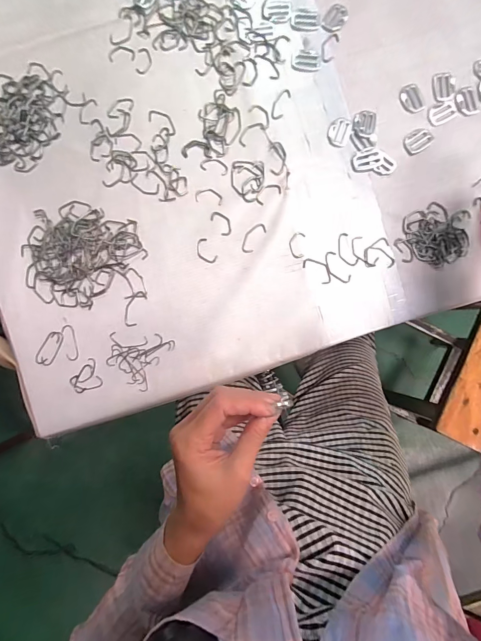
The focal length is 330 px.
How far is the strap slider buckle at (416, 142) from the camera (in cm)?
39.3
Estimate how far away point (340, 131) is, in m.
0.39
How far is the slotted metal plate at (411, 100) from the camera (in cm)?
39.7
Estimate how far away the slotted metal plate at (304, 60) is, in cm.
39.9
